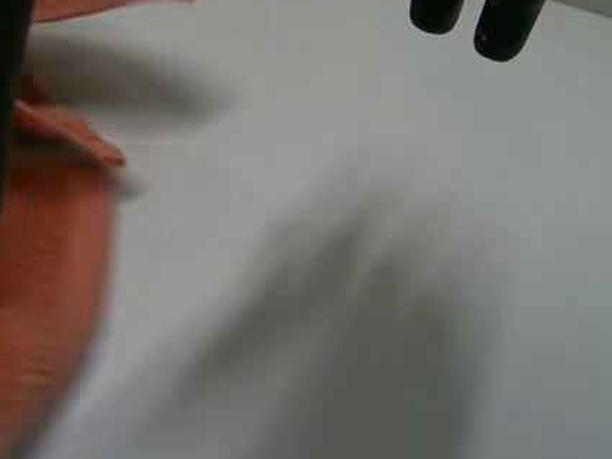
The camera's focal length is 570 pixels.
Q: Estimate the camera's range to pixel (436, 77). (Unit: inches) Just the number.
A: 17.6
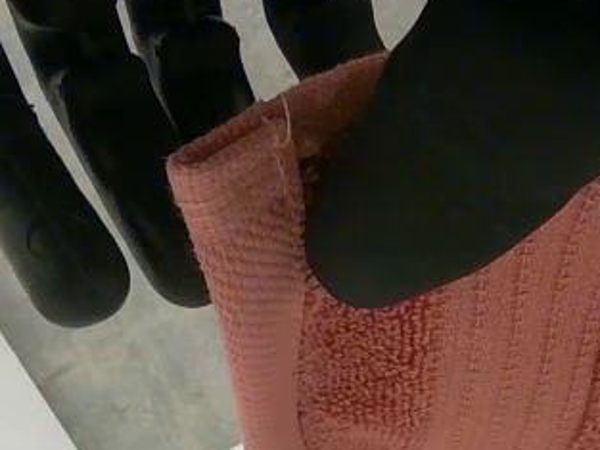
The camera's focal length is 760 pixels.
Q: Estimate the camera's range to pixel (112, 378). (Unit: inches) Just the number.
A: 25.5
